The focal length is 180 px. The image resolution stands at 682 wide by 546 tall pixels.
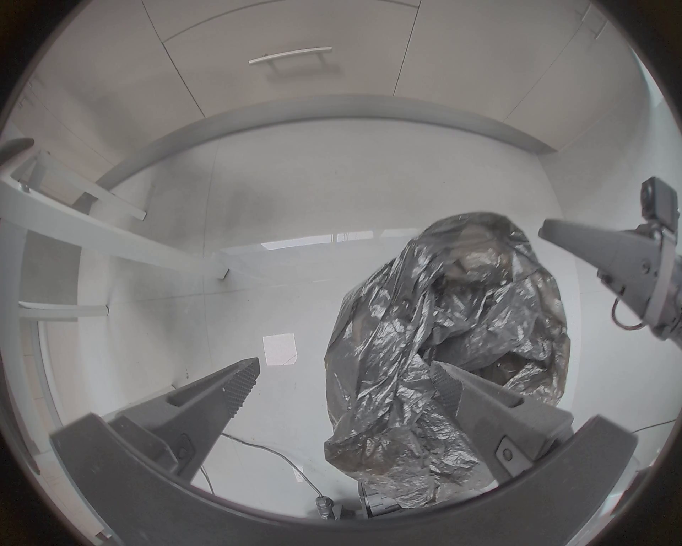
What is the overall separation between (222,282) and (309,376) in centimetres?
26.5

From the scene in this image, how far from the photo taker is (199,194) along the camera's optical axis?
37.6cm

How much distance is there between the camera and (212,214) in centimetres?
37.0

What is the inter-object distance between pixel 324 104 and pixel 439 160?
13.70 inches

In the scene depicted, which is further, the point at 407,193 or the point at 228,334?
the point at 407,193

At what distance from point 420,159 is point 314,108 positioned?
319 mm

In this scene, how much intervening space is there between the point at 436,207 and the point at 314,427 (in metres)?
0.566

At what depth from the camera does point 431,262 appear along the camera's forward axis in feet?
0.303

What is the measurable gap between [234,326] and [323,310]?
7.40 inches

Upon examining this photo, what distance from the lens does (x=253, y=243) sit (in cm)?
36.4

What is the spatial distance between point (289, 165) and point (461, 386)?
0.489 m

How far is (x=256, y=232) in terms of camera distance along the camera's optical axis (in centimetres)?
36.8

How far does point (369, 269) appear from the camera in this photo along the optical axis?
36.7 cm

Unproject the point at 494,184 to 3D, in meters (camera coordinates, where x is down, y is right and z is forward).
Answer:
(-0.273, 0.474, 0.430)

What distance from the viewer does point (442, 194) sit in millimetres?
406

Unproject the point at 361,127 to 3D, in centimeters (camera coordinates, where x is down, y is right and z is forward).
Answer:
(-40.7, 5.7, 42.9)

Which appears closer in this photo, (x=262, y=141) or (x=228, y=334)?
(x=228, y=334)

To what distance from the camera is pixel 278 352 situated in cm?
33.3

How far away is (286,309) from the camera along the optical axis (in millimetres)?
347

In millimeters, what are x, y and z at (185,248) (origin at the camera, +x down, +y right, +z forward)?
(-57, -373, 354)
